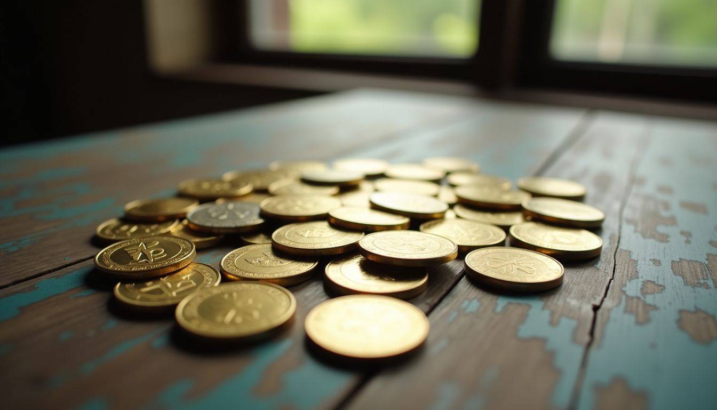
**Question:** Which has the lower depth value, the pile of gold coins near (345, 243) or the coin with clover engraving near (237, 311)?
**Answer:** The coin with clover engraving

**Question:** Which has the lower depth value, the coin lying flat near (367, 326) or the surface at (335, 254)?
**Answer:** The coin lying flat near (367, 326)

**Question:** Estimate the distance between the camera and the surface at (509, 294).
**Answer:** 16 cm

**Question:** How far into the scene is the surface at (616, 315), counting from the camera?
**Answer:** 15 cm

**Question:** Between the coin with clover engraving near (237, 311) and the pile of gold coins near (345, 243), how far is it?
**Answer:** 4 cm

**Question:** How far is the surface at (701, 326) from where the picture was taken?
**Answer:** 15 cm

